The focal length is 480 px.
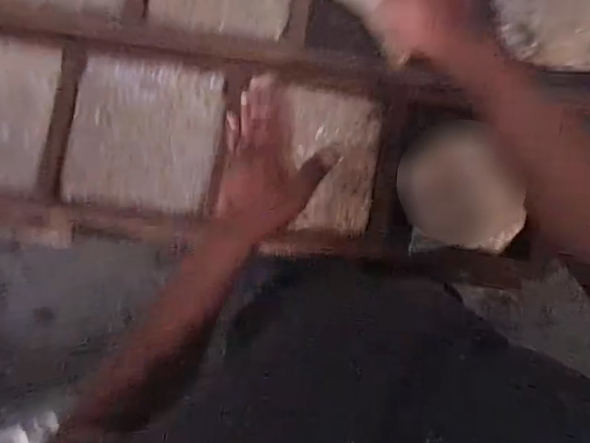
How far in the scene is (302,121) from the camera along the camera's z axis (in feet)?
1.926

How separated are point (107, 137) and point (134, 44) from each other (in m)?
0.122

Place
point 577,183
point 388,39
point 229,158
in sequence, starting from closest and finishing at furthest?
point 388,39 → point 229,158 → point 577,183

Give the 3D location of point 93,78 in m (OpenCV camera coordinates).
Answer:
(-0.249, -0.177, 0.604)

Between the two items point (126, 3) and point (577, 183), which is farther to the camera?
point (577, 183)

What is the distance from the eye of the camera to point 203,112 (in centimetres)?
59.8

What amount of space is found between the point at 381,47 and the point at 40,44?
1.374ft

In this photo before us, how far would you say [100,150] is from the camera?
605 millimetres

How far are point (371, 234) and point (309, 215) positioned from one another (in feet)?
0.264

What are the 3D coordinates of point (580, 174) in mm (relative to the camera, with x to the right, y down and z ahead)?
(438, -72, 702)

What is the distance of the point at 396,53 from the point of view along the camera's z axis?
52.4 centimetres

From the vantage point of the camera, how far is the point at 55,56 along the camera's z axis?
606 mm

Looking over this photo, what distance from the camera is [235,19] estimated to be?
60.2cm

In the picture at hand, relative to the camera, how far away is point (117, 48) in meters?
0.607

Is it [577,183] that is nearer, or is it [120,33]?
[120,33]

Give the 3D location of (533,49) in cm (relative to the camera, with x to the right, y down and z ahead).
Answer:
(31.2, -22.4, 59.8)

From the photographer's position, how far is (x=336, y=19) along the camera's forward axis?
60.5 centimetres

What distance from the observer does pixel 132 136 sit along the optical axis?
23.99 inches

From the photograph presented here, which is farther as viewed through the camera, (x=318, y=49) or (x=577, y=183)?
(x=577, y=183)

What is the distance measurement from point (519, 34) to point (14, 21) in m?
0.635

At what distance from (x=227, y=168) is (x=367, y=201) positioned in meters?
0.176

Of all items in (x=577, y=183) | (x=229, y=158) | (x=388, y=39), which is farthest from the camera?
(x=577, y=183)

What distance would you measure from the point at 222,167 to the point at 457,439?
0.402m
